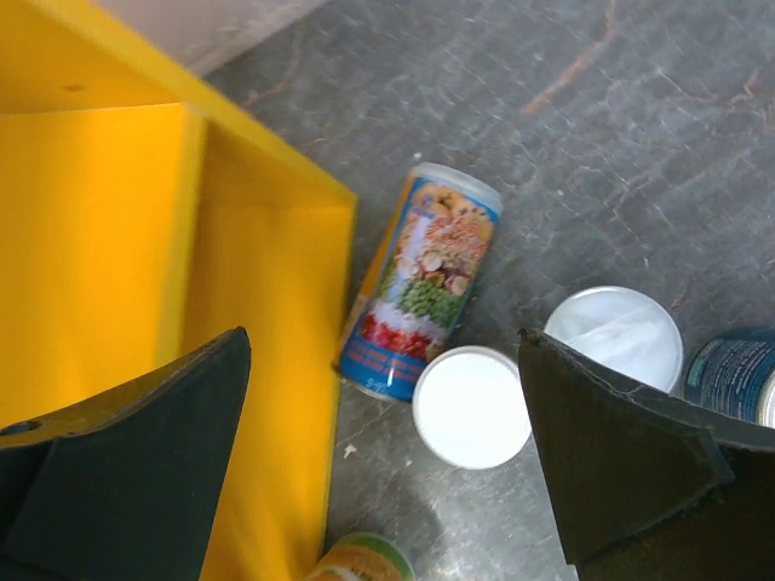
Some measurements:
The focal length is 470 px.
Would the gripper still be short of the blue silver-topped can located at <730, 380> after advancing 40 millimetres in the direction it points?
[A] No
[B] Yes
A
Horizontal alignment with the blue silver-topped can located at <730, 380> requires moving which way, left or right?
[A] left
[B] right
B
